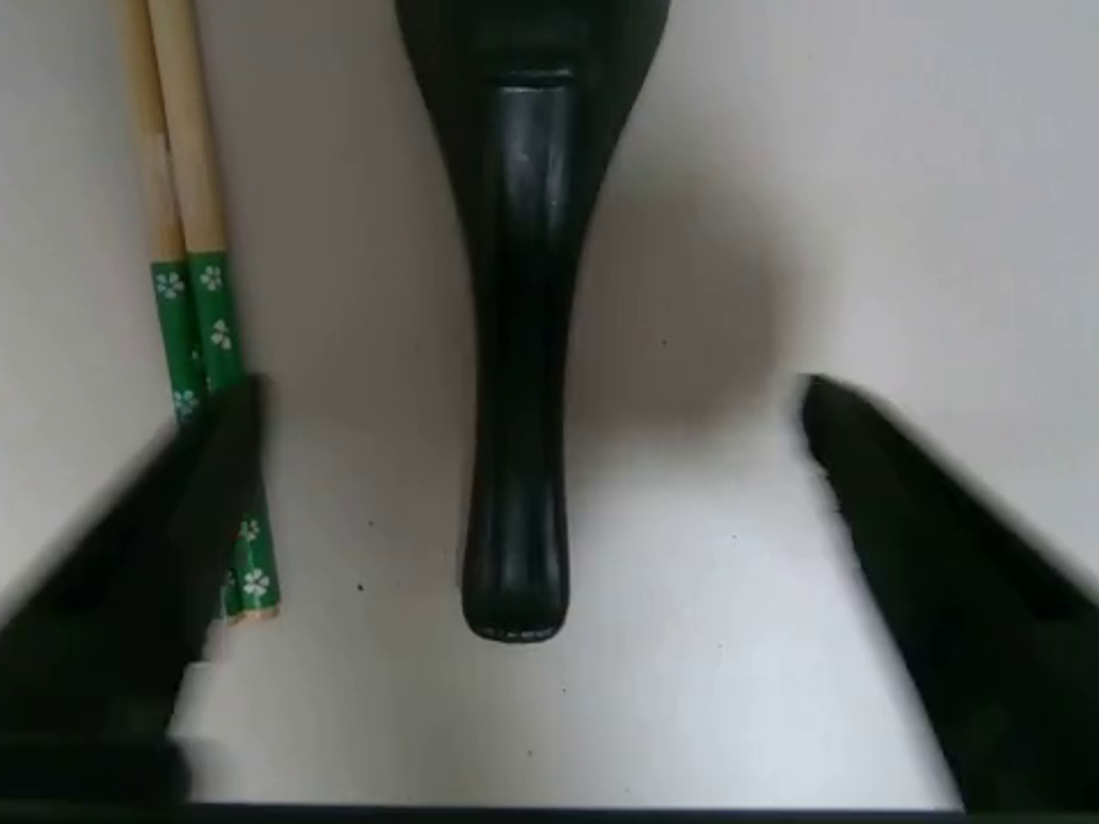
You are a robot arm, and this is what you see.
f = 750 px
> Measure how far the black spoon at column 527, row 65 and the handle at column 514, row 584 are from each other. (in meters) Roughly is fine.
0.10 m
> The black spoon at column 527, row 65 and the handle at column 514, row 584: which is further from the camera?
the handle
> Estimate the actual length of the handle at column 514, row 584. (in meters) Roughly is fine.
0.11 m
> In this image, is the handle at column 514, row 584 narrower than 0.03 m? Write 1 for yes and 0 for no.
1
